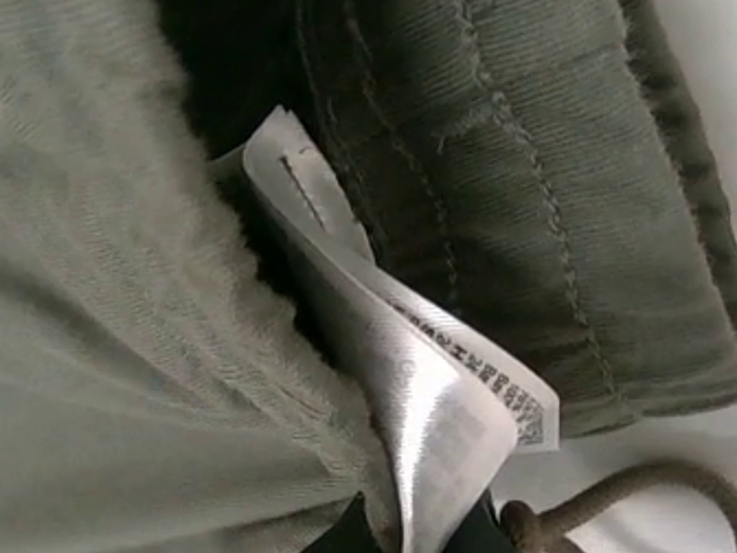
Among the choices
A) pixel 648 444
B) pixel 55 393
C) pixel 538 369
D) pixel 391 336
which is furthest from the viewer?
pixel 55 393

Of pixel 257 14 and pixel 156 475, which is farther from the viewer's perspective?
pixel 156 475

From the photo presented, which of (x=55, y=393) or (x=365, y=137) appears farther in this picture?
(x=55, y=393)

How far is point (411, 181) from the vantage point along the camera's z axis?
0.137 meters

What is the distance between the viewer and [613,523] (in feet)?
0.567

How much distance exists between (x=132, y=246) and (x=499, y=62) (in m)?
0.063

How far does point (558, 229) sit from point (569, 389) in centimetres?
2.7

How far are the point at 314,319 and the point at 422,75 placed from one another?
0.039 m

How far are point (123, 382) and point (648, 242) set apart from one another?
0.112 m

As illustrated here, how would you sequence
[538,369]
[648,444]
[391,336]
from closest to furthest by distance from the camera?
[391,336]
[538,369]
[648,444]

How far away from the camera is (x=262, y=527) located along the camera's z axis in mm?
206

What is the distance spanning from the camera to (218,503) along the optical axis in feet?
0.662

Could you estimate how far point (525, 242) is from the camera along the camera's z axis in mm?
131

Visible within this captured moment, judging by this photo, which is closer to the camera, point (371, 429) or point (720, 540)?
point (371, 429)

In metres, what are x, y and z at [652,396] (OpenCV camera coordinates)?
(0.046, 0.019, 0.134)

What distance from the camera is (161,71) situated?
12.3cm

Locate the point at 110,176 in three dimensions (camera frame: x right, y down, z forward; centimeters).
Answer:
(-3.8, -1.4, 13.5)

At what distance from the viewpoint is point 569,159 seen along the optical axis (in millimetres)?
123

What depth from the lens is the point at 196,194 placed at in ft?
0.406

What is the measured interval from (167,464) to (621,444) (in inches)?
4.35

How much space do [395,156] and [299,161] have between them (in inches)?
0.65

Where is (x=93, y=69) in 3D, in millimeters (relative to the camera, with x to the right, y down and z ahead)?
(-38, -28, 127)

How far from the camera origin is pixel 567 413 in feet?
0.457
